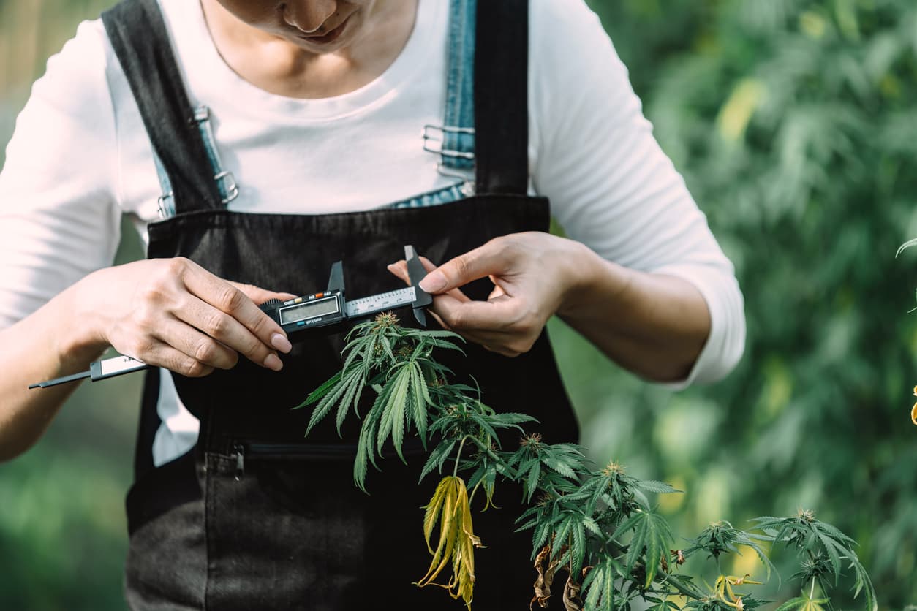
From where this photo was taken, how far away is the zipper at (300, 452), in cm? 115.6
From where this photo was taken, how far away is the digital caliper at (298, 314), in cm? 109.0
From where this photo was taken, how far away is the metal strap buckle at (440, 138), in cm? 121.1
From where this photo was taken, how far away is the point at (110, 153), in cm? 120.3
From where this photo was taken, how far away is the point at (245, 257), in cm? 117.6
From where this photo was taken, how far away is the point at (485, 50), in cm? 121.6
